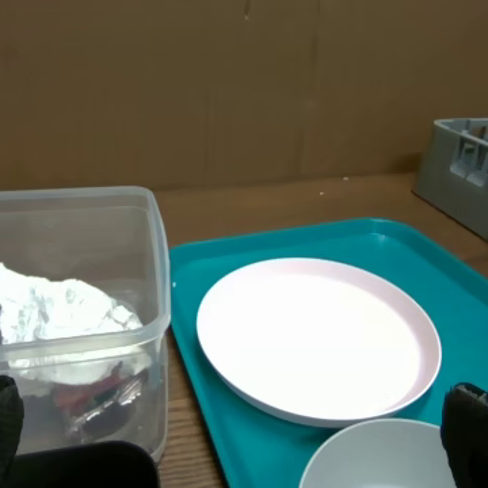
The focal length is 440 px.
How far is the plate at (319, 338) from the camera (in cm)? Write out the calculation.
Real span ≈ 18.2 cm
Edge pixels: (197, 315), (438, 369)
Span in the image = √((438 - 197)² + (369 - 315)²) = 247 px
Distance = focal length · real span / span in the image = 440 · 18.2 / 247 = 32.4 cm
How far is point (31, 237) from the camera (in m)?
0.355
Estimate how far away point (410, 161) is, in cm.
70.9
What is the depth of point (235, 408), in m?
0.298
